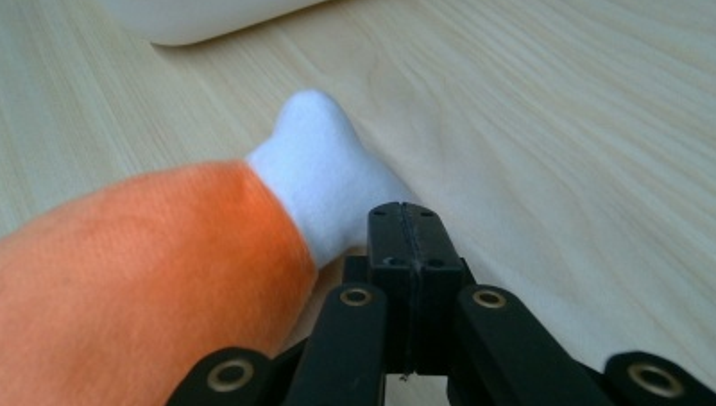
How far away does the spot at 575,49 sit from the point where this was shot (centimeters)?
Close to 16.5 cm.
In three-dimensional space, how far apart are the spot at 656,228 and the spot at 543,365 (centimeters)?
That's roughly 10.6 cm.
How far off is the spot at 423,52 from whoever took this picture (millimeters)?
About 171 mm from the camera.
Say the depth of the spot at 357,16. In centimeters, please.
About 18.4 cm from the camera.
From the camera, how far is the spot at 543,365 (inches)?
The camera is 2.1 in from the spot at 543,365.
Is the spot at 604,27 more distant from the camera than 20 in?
no
